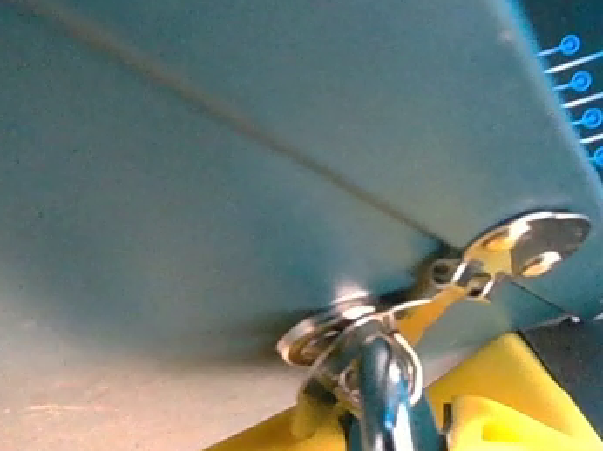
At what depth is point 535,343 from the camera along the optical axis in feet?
0.38

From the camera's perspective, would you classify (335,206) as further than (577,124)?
No

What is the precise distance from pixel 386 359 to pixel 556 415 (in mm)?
46

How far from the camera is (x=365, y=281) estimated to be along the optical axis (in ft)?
0.23

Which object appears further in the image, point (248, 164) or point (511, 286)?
point (511, 286)

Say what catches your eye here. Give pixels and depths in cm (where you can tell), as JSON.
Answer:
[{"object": "key", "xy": [391, 422], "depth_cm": 6.5}, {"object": "small ring", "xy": [330, 336]}, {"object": "box", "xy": [150, 87], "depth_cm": 3.9}]

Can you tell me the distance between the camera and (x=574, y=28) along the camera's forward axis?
0.60m

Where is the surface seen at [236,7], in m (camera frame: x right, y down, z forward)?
(-0.003, -0.011, 0.036)

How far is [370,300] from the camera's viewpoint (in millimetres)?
76

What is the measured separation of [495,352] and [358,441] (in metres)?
0.05

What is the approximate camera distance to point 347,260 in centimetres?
6.6

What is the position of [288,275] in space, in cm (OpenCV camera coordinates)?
(-0.1, 0.5, 6.6)

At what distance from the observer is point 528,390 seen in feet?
0.35

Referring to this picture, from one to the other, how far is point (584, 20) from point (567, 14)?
0.02 meters

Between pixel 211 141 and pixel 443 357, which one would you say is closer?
pixel 211 141

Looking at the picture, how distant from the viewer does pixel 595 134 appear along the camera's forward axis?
59.0 centimetres

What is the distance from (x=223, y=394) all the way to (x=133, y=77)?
64 millimetres

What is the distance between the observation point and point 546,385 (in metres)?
0.10
